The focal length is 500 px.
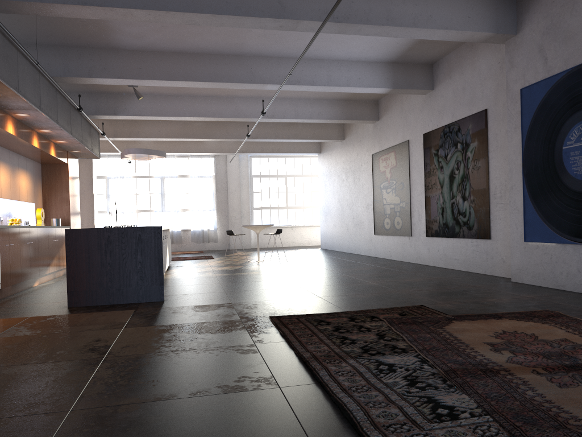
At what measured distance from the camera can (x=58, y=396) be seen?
2836mm

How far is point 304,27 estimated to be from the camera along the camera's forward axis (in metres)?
6.50

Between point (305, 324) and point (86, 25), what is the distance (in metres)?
5.84

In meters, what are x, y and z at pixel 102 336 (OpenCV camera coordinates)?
(-1.85, 0.94, 4.43)

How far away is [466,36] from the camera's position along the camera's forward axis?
700 centimetres

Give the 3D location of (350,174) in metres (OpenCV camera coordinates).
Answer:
(1.15, -1.64, 15.01)

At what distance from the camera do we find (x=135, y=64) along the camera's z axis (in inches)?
336

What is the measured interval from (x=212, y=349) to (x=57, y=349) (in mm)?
1280

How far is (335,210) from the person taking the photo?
54.8ft

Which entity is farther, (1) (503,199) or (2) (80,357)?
(1) (503,199)

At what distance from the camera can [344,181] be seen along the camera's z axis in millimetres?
15680

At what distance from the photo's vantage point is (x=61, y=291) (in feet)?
25.9

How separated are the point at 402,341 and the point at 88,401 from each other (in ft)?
7.13

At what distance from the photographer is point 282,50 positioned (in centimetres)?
879

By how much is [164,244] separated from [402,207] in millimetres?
5285

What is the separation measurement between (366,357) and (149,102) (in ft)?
31.9

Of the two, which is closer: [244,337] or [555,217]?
[244,337]

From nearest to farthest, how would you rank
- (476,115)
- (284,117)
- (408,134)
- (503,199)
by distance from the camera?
(503,199) → (476,115) → (408,134) → (284,117)

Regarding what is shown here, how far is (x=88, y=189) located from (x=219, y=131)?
5095 millimetres

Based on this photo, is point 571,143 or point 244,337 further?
point 571,143

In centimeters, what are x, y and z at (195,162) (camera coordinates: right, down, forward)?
(-461, -265, 1990)

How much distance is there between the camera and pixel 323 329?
14.1 ft

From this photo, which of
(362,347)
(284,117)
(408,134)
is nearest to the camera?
(362,347)
